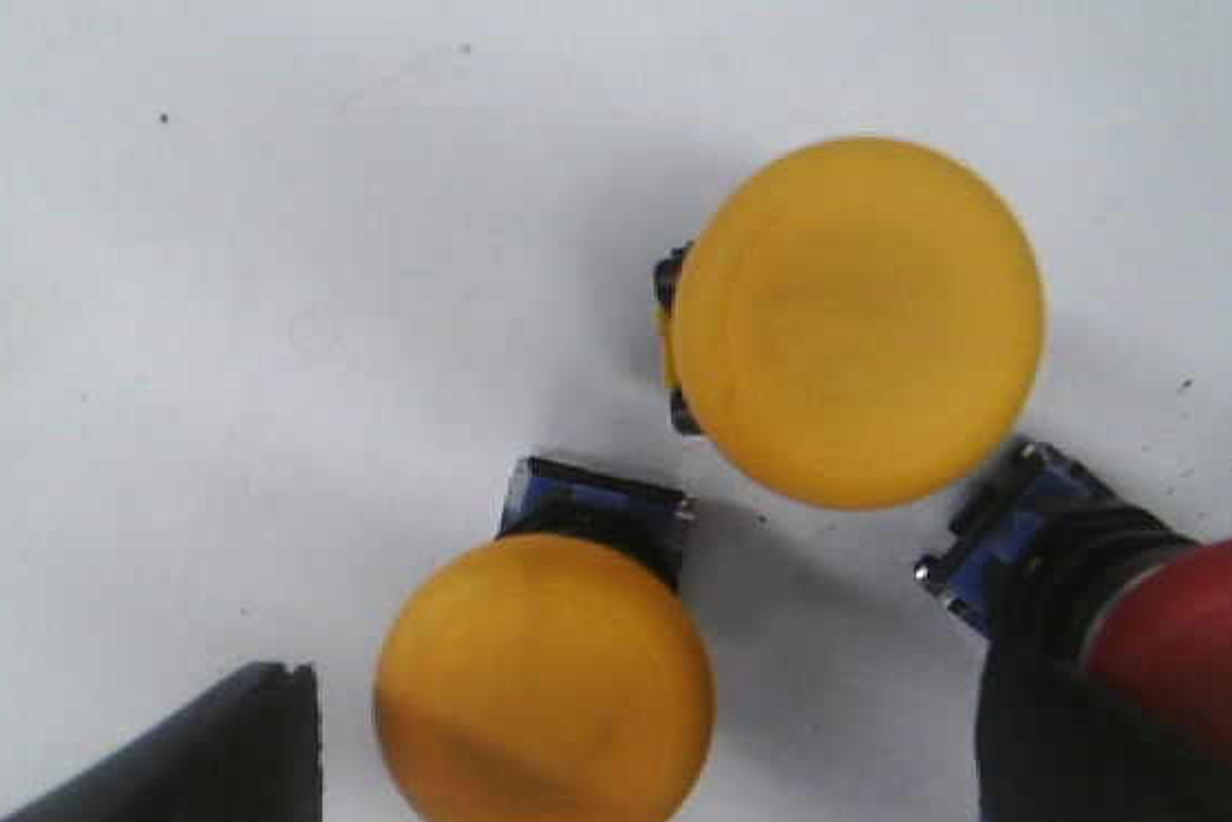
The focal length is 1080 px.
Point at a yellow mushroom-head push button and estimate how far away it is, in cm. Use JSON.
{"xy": [855, 308], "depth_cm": 11.2}
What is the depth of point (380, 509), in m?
0.194
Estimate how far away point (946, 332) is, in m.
0.112
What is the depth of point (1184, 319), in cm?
18.6
